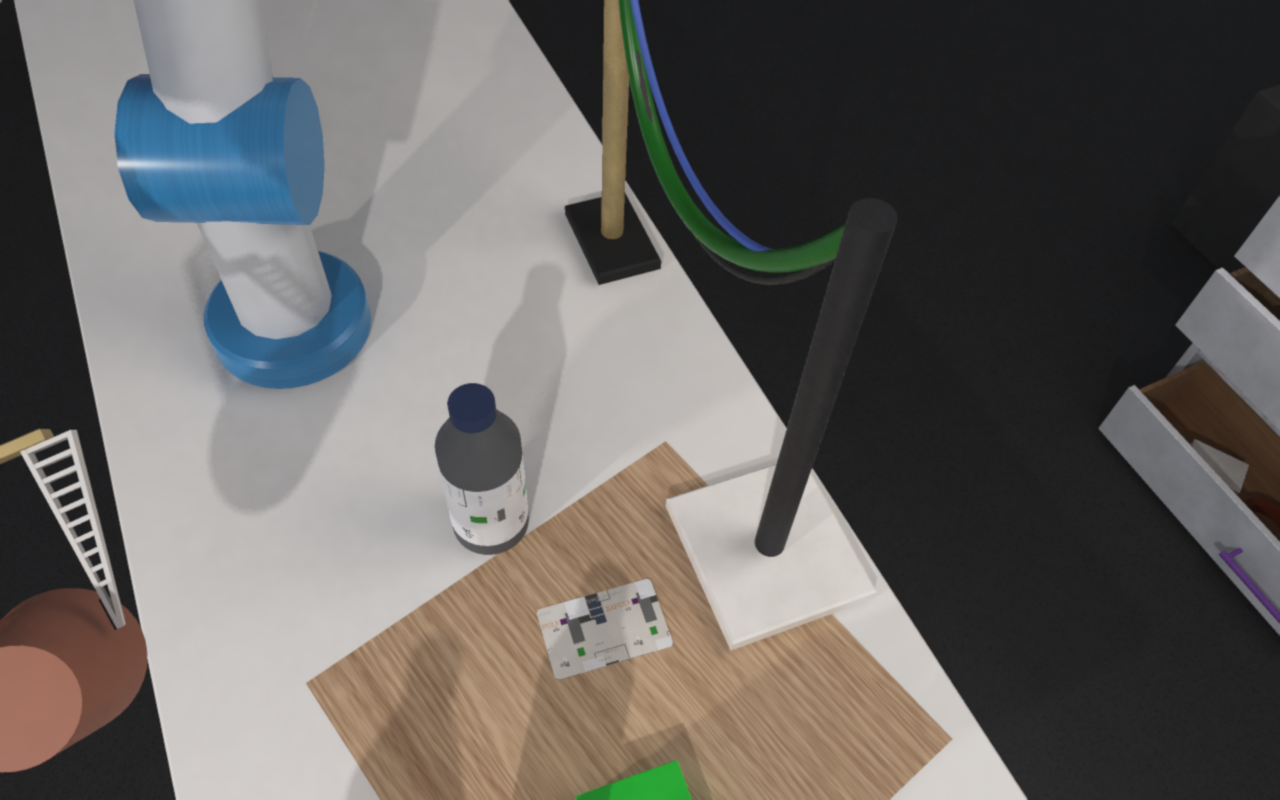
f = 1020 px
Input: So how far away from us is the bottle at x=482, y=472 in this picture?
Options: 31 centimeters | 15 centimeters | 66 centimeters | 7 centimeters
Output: 66 centimeters
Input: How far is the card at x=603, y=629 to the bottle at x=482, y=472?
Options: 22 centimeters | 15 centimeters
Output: 15 centimeters
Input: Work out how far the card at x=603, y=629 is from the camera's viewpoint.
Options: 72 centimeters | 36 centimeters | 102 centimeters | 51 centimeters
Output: 72 centimeters
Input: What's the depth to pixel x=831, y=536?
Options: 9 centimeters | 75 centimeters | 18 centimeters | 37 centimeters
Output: 75 centimeters
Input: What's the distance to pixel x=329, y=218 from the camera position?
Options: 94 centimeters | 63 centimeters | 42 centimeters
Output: 94 centimeters
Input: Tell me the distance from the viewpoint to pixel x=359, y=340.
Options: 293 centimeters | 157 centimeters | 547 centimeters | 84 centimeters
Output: 84 centimeters
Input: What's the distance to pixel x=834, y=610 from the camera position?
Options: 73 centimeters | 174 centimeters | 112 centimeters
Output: 73 centimeters
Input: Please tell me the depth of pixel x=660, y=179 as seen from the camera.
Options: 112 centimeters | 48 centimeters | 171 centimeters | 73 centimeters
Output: 73 centimeters
